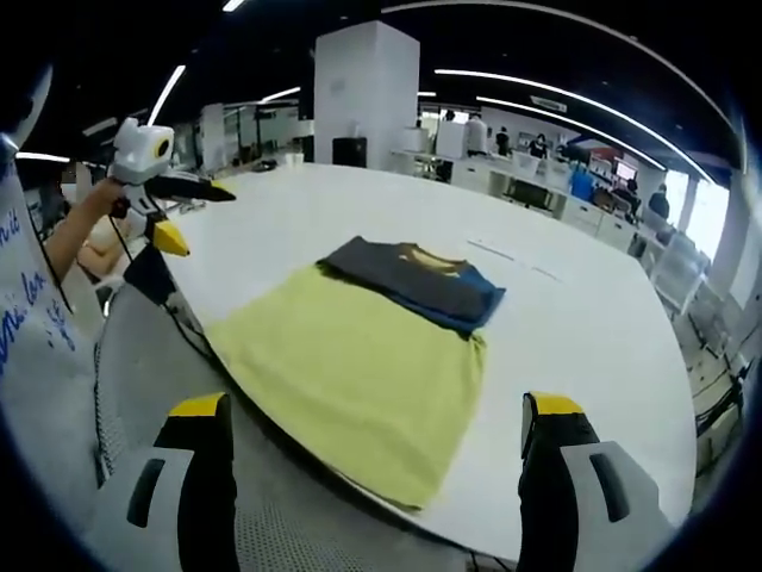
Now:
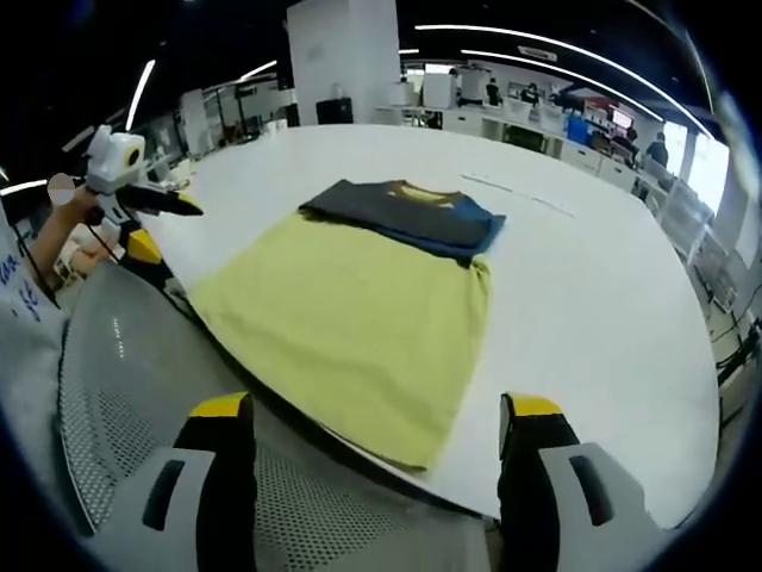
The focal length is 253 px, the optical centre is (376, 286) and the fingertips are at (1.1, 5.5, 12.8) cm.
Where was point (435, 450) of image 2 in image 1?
[429, 494]
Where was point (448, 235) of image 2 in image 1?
[452, 306]
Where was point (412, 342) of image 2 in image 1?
[415, 406]
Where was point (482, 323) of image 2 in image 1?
[477, 393]
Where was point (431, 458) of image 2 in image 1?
[425, 500]
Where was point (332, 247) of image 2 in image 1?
[346, 307]
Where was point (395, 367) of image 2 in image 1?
[399, 426]
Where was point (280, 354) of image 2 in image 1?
[298, 406]
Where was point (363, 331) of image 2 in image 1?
[372, 393]
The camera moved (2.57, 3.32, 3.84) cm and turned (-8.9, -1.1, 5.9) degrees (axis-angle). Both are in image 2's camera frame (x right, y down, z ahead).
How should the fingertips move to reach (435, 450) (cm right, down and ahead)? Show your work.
Same point in image 1: (429, 494)
Lens distortion: too large to triangulate
Depth by eye ≈ 15.7 cm
Right of the camera ≈ 4.5 cm
Down from the camera ≈ 12.3 cm
Offset = (right, down, depth) - fingertips = (4.5, 12.3, 15.7) - (1.1, 5.5, 12.8) = (3.4, 6.8, 2.9) cm
Between the fingers? no
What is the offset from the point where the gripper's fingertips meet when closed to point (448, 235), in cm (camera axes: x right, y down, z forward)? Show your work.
Same point in image 1: (452, 306)
Lens distortion: too large to triangulate
Depth by eye ≈ 34.6 cm
Right of the camera ≈ 10.3 cm
Down from the camera ≈ -7.3 cm
Offset = (right, down, depth) - fingertips = (10.3, -7.3, 34.6) - (1.1, 5.5, 12.8) = (9.2, -12.8, 21.8) cm
Between the fingers? no
